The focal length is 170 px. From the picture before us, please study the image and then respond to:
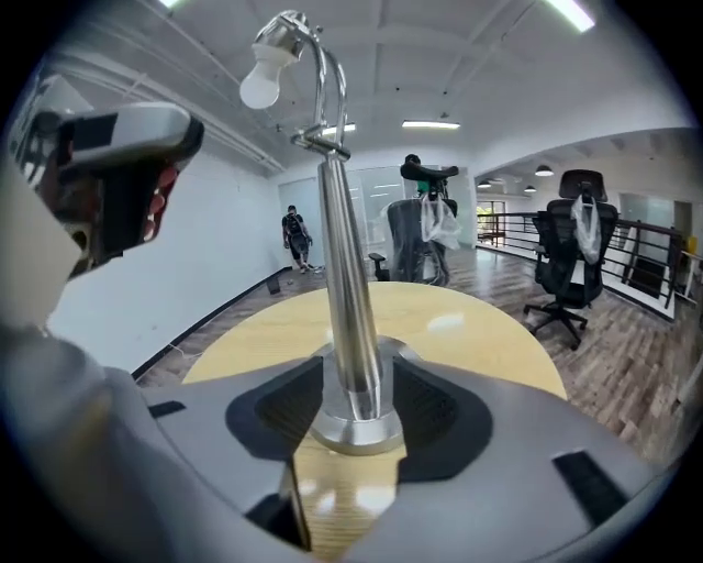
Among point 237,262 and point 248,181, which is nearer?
point 237,262

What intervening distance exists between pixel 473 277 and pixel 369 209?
9.457ft

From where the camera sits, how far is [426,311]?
0.321 meters

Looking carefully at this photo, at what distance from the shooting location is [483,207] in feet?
12.576

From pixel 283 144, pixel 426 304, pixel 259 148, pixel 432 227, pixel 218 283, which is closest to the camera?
pixel 426 304

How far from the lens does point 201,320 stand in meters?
1.791

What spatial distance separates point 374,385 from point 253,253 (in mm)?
3819

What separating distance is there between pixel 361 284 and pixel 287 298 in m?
2.557

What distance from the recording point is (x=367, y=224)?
411.5 centimetres

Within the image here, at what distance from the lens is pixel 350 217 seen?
117 millimetres

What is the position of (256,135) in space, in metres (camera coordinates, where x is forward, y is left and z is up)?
(2.783, 2.240, 3.257)

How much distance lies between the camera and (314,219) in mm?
4161

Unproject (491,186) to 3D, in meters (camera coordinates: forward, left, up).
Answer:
(3.595, -3.979, 2.623)

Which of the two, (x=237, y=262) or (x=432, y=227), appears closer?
(x=432, y=227)

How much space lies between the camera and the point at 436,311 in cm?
31.6

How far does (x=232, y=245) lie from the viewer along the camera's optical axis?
260.8cm

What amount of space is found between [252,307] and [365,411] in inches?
104.66

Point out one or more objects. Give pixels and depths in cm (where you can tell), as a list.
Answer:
- chrome stem [346,276]: 12.3 cm
- black chair [577,257]
- white wall [219,276]: 225.8 cm
